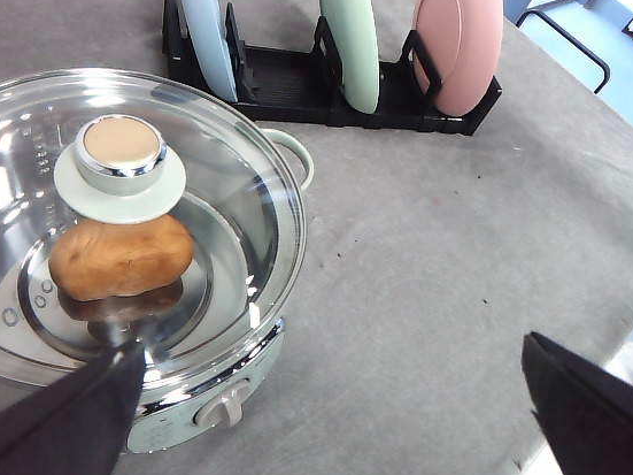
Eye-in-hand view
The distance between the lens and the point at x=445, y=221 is 24.0 in.
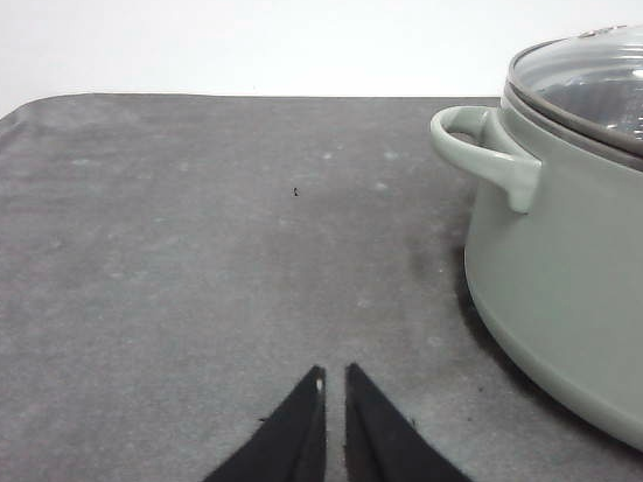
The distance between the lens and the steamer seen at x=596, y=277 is 7.9 in.
